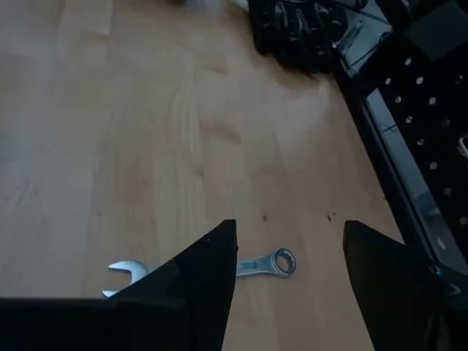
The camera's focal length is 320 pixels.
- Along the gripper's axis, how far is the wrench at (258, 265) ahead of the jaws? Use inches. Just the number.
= 4.7
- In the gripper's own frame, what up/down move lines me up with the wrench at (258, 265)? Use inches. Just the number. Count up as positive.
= -4.0
